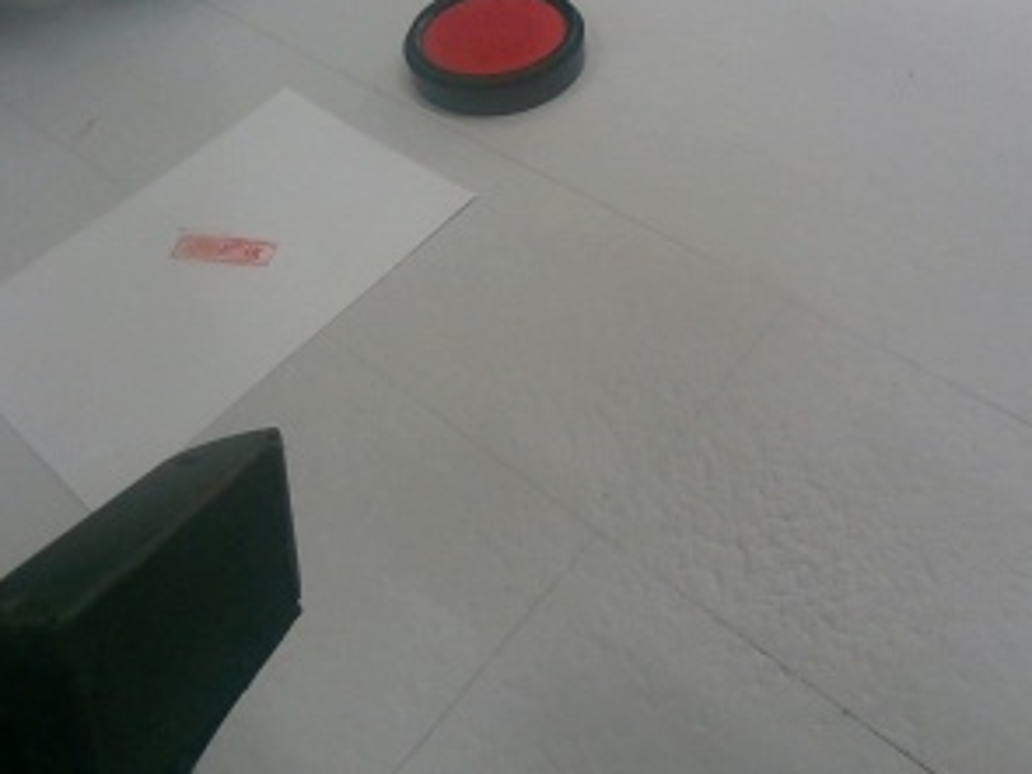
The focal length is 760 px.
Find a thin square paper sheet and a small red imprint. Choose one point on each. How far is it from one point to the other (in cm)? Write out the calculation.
Thin square paper sheet: pixel (138, 330), depth ≈ 23.6 cm
Small red imprint: pixel (197, 246), depth ≈ 25.3 cm
Difference in the image plane ≈ 3.1 cm
Depth difference = 25.3 - 23.6 = 1.7 cm
Total distance = √(difference in the image plane² + depth difference²) = √(3.1² + 1.7²) = 3.5 cm
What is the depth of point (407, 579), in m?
0.19
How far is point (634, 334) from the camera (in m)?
0.22
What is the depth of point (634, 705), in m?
0.17
